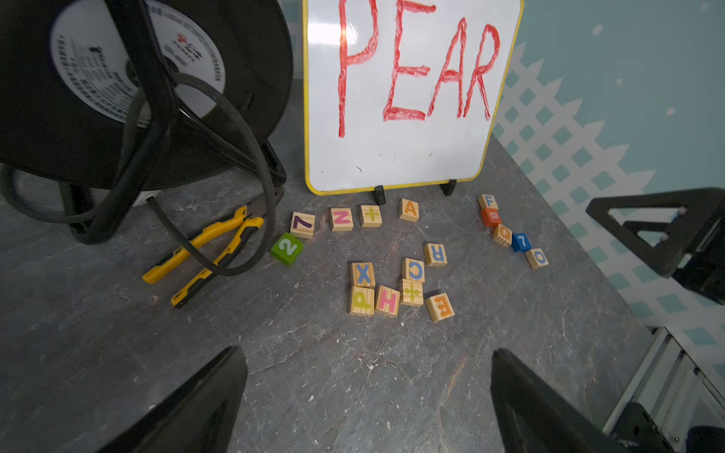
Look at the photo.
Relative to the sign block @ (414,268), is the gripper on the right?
no
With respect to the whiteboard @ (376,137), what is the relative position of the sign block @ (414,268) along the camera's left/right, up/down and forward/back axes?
right by 5.4 centimetres, down by 17.5 centimetres and back by 0.1 centimetres
